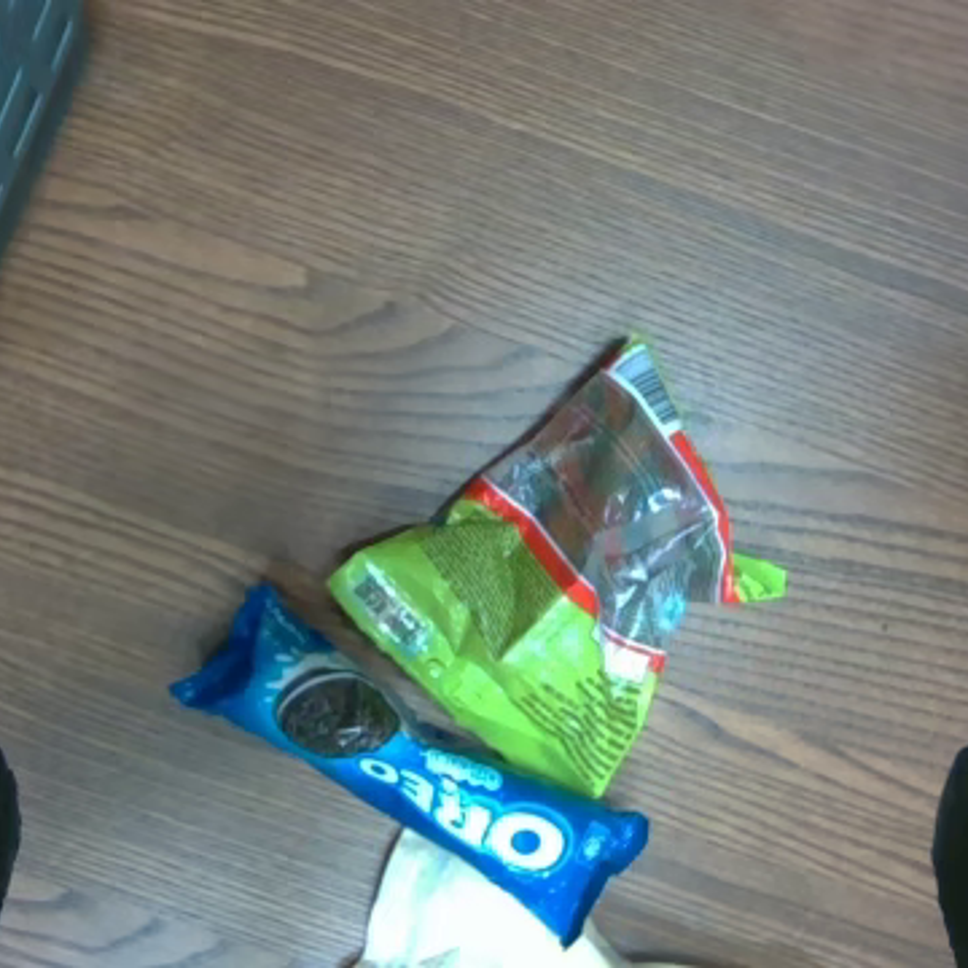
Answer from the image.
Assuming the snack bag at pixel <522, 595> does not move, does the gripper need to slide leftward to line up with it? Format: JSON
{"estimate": false}
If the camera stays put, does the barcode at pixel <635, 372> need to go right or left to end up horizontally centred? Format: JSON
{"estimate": "left"}
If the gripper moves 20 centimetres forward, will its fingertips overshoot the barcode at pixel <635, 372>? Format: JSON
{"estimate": false}
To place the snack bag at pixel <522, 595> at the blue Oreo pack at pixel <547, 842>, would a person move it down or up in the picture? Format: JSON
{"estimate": "down"}
